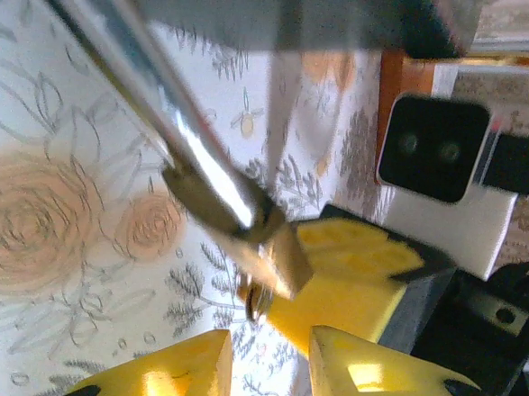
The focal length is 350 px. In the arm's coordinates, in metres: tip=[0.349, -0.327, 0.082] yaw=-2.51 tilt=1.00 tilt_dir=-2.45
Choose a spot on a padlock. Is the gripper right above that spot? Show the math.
Padlock: at (275, 252)
Where the gripper would land: (122, 277)
Gap right in the picture ~ -0.011 m, ignoring height (the point only appears right of the landing spot because of the viewpoint)
Gap up in the picture ~ 0.035 m
Picture right, in the arm's axes = (cos(yaw), sin(yaw)) = (cos(-2.51), sin(-2.51)) = (-0.807, -0.590)
Picture up, in the arm's axes = (-sin(yaw), cos(yaw)) = (0.590, -0.807)
Move = gap right * picture right + gap up * picture up = -0.011 * (-0.807, -0.590) + 0.035 * (0.590, -0.807) = (0.030, -0.022) m
New position = tip + move = (0.349, -0.327) + (0.030, -0.022) = (0.379, -0.349) m
Length of the move = sqrt(0.030**2 + (-0.022)**2) = 0.037 m
Lined up (within 0.02 m)? 0.037 >= 0.02, so no
